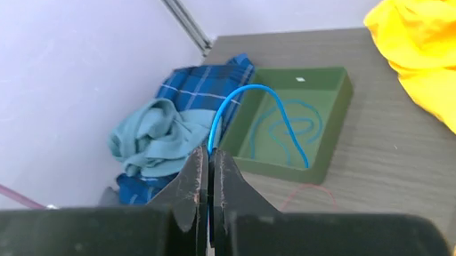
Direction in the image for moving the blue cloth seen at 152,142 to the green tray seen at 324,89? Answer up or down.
up
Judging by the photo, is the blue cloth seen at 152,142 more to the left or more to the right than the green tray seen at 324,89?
left
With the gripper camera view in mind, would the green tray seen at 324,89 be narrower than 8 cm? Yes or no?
No.
